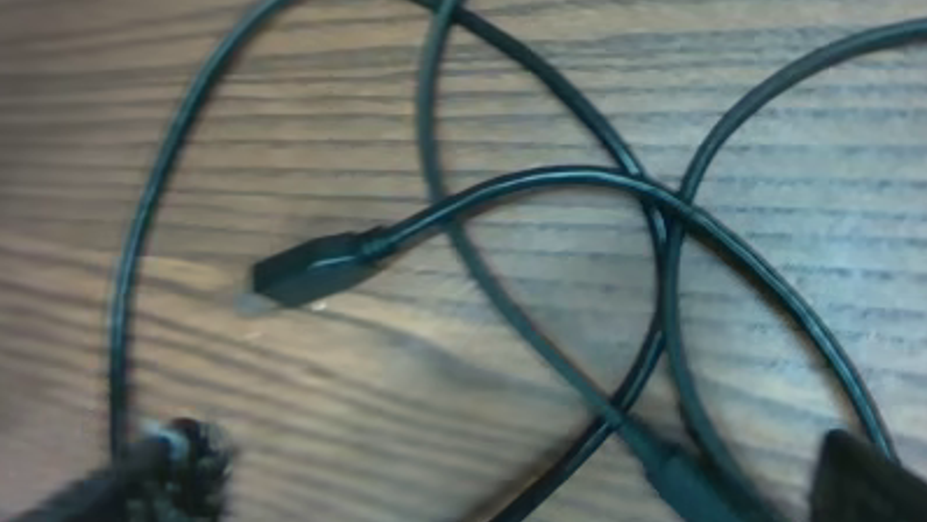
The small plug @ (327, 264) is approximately 1.5 centimeters in width.
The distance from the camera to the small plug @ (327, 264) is 18.8 centimeters.
